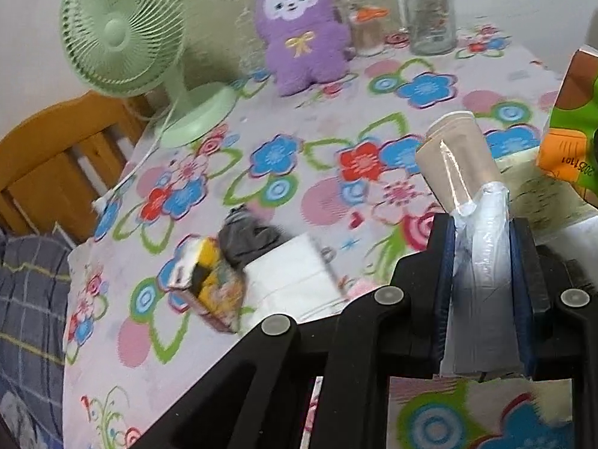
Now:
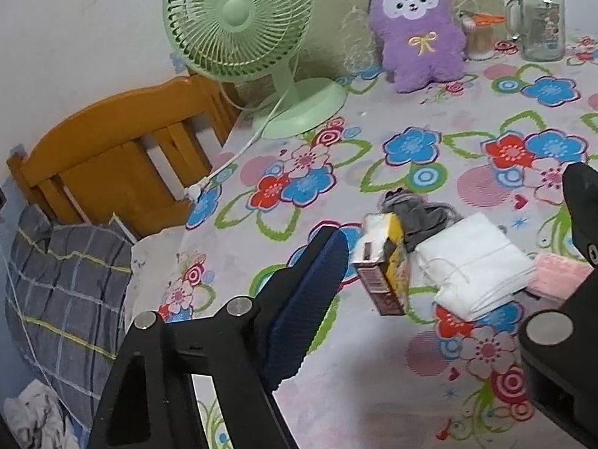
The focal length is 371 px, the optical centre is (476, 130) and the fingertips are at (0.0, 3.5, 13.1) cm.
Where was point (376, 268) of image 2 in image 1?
[187, 292]
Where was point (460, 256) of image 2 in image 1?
[274, 282]
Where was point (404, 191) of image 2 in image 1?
[244, 208]
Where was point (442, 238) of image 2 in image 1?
[264, 261]
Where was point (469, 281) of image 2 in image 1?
[275, 308]
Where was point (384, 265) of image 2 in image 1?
[196, 289]
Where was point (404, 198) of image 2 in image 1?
[240, 217]
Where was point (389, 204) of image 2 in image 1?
[228, 222]
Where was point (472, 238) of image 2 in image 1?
[289, 263]
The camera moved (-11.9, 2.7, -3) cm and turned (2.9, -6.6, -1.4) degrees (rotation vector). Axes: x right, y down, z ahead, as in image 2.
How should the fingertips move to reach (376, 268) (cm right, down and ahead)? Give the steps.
In image 1: (187, 292)
Lens distortion: too large to triangulate
Depth by eye: about 23.1 cm
Right of the camera: about -6.7 cm
Down from the camera: about 9.3 cm
From the fingertips = (right, down, depth) - fingertips = (-6.7, 9.3, 23.1) - (0.0, 3.5, 13.1) = (-6.7, 5.8, 10.0) cm
Would closing now pinch that exact spot? no
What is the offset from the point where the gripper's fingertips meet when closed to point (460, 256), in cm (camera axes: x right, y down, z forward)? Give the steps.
In image 1: (274, 282)
Lens distortion: too large to triangulate
Depth by eye: about 27.8 cm
Right of the camera: about -1.3 cm
Down from the camera: about 9.9 cm
From the fingertips = (right, down, depth) - fingertips = (-1.3, 9.9, 27.8) - (0.0, 3.5, 13.1) = (-1.3, 6.4, 14.7) cm
Would closing now pinch that exact spot? no
